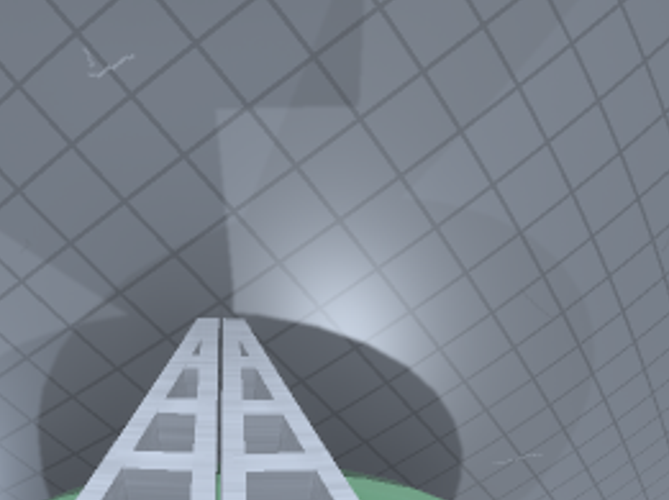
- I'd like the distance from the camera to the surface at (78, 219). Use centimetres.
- 10.7 centimetres, roughly.
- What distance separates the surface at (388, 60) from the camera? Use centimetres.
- Looks like 10.4 centimetres.
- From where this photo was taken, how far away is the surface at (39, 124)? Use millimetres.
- Estimated at 97 millimetres.
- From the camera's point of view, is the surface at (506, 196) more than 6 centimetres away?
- yes
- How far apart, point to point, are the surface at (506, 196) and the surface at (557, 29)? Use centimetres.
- About 3.5 centimetres.
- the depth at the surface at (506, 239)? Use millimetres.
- 129 millimetres.
